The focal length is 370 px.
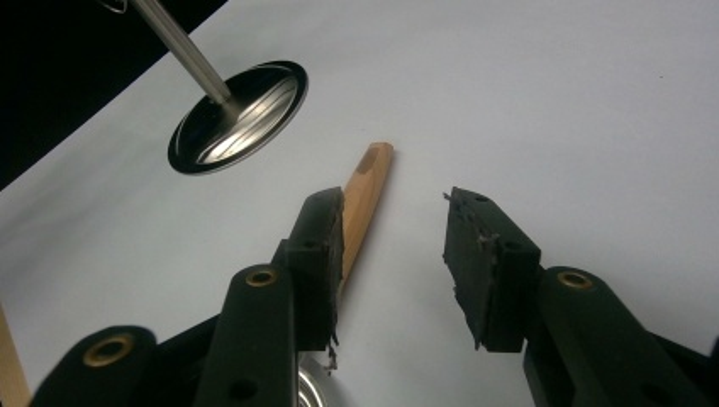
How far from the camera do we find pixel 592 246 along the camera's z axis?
0.15 m

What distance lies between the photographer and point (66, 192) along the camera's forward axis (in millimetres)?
382

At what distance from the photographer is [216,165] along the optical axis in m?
0.29

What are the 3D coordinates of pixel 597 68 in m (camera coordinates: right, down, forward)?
(0.136, -0.077, 0.209)

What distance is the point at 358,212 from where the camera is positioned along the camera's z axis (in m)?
0.19

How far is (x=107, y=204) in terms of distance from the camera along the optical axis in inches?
13.07

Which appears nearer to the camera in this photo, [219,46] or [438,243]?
[438,243]

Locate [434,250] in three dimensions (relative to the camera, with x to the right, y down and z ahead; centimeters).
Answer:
(3.7, 2.3, 17.9)

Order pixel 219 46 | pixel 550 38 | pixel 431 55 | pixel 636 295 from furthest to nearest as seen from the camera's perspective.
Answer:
pixel 219 46
pixel 431 55
pixel 550 38
pixel 636 295

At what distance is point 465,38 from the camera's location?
27.7 cm

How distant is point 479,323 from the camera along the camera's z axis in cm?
7.9

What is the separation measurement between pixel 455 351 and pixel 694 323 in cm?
8.1

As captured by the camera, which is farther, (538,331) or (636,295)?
(636,295)

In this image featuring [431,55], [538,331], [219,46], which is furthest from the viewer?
[219,46]

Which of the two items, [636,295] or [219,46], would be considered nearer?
[636,295]

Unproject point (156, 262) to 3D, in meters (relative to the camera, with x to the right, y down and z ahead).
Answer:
(-0.140, 0.041, 0.255)

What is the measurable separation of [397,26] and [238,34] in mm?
243

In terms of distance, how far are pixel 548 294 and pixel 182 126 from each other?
0.36 meters

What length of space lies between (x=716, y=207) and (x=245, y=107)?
306mm

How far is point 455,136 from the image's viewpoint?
21.9 cm

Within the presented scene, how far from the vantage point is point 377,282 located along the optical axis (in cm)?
18.0

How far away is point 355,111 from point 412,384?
19.0 centimetres
